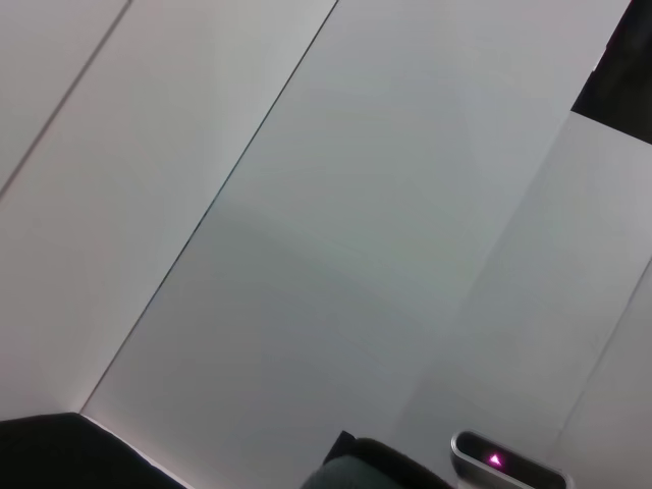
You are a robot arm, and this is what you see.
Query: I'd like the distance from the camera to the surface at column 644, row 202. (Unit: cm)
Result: 145 cm
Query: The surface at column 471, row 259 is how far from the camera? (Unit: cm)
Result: 87 cm
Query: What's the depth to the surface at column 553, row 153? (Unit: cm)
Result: 147 cm
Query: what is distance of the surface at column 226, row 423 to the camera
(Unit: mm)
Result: 842 mm
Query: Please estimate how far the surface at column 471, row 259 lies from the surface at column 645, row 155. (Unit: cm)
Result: 83 cm
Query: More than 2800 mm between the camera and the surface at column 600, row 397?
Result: No
